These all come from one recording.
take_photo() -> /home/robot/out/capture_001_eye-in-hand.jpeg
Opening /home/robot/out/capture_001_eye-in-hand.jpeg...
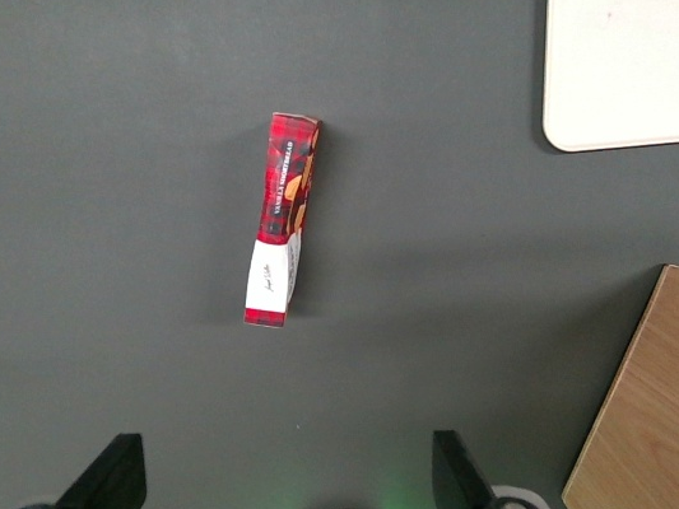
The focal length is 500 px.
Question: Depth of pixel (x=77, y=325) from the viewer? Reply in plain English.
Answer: About 60.0cm.

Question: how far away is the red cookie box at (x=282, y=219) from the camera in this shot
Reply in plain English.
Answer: 48.3cm or so.

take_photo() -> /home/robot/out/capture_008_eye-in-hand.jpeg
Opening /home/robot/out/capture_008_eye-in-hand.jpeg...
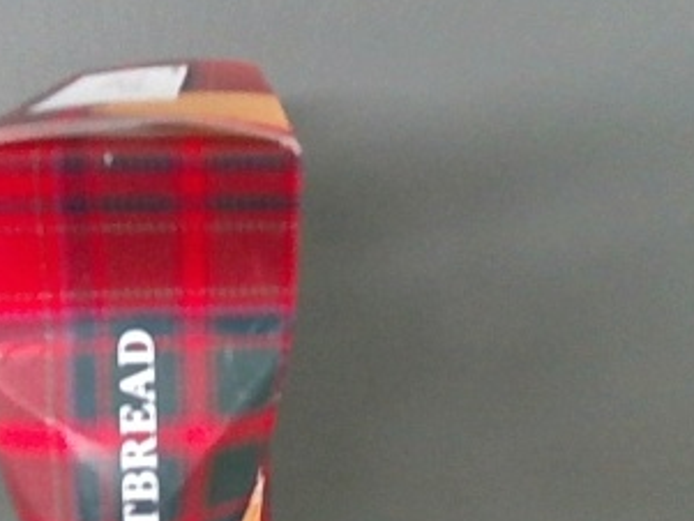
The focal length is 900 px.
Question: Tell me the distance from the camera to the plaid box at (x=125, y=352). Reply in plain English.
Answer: The plaid box at (x=125, y=352) sits about 9.7cm away.

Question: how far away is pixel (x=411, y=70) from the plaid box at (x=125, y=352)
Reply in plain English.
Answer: approx 22.6cm

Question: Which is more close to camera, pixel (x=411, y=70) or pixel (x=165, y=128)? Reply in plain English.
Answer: Pretty sure it's pixel (x=165, y=128).

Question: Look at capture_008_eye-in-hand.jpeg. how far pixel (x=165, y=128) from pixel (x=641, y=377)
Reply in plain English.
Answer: The distance is about 29.1cm.

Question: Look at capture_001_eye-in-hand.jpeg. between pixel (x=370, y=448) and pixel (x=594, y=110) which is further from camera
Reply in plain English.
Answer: Pixel (x=370, y=448).

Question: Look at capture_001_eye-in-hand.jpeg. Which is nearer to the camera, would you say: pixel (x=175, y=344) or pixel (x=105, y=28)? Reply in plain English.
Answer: Pixel (x=105, y=28) is nearer.

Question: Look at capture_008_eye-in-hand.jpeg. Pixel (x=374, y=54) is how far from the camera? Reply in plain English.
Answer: I'd estimate 30.3cm.

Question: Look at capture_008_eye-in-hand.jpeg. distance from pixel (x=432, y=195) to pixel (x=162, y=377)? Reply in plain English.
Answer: Close to 22.8cm.

